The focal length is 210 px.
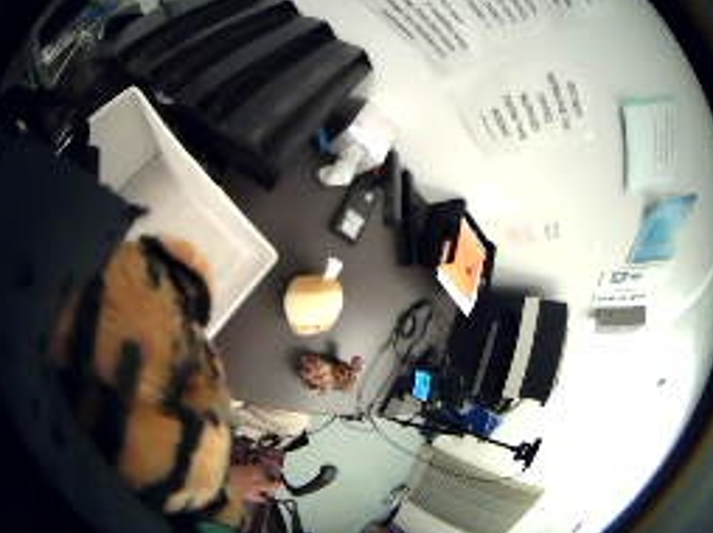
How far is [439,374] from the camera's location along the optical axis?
642 millimetres

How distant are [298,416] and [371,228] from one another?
0.594 m

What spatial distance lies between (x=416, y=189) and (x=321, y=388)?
2.130 feet

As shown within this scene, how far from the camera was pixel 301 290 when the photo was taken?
37.6 cm

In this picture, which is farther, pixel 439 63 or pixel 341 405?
pixel 341 405

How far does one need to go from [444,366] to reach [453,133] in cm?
69.1

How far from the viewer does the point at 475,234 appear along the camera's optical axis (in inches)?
30.43

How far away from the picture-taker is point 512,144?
36.1 cm

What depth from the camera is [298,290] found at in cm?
37.5

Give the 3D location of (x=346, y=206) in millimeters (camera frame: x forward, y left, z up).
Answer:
(496, 23, 145)

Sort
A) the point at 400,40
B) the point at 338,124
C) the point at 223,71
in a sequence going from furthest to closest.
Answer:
1. the point at 338,124
2. the point at 400,40
3. the point at 223,71

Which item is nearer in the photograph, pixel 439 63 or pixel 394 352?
pixel 439 63

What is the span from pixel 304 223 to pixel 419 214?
0.421 metres

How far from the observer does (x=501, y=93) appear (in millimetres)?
265

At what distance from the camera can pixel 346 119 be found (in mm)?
467

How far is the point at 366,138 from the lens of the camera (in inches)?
15.74

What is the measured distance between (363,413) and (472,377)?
2.292 feet

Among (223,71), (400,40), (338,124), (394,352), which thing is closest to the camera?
(223,71)

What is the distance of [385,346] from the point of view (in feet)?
2.029

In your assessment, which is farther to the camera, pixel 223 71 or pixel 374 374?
pixel 374 374

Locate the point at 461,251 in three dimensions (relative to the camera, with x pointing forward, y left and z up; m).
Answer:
(0.679, -0.358, 0.043)

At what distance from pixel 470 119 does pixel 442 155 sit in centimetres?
14.5

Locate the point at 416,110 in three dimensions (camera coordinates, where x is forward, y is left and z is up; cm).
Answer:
(39.7, -14.6, 35.6)
